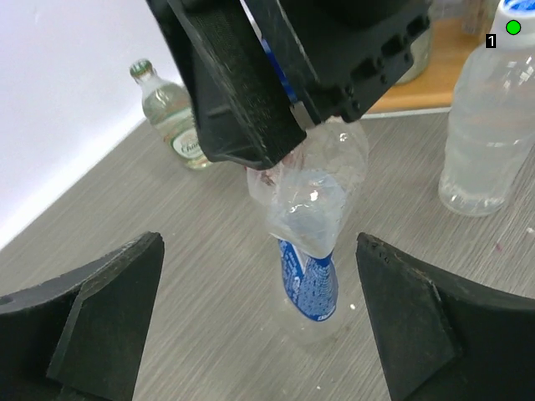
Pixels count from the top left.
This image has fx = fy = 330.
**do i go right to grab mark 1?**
Yes

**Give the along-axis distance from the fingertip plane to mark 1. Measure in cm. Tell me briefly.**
Still 12cm.

